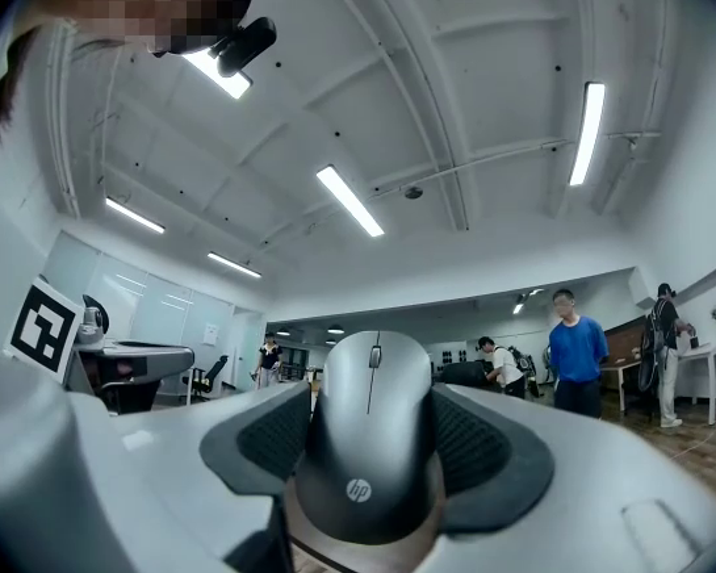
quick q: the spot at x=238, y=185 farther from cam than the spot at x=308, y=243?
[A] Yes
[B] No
B
